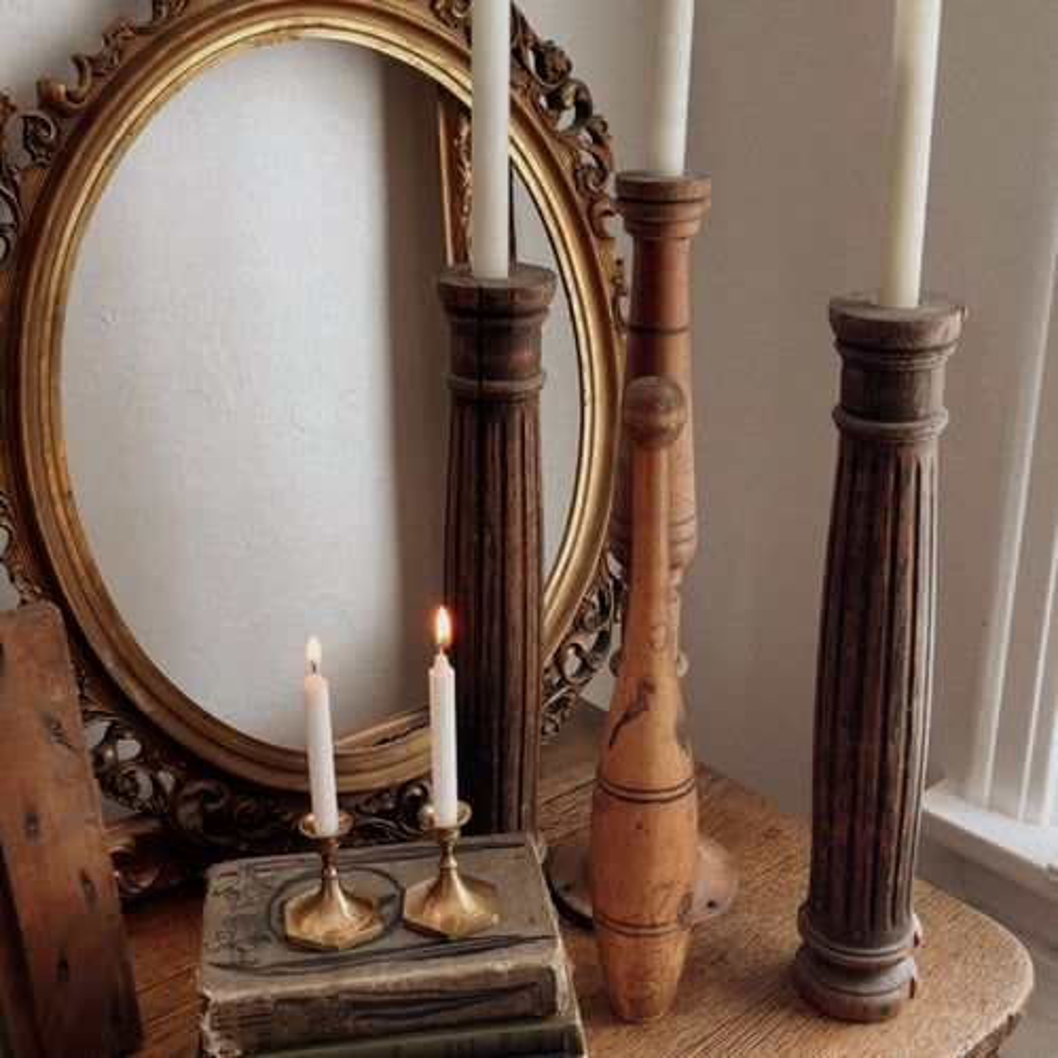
How far would I have to move to get from the worn book cover @ <386, 965> to the small white candle @ <443, 728> in a straight line?
0.13 metres
Estimate depth: the tall wooden candlestick @ <877, 659>.
1.26 metres
For this image, determine the depth of the brass candlestick holder @ <331, 902>.
1.19 metres
How far off is the tall wooden candlestick @ <877, 659> from the brass candlestick holder @ <331, 902>?
0.34 metres
